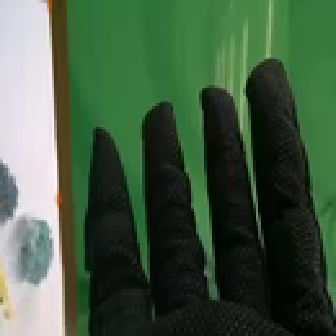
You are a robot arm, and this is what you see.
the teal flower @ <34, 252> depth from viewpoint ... 38 cm
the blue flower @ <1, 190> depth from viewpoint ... 32 cm
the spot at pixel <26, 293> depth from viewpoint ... 39 cm
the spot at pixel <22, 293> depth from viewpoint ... 38 cm
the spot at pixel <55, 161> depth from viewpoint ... 46 cm
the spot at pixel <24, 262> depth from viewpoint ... 38 cm
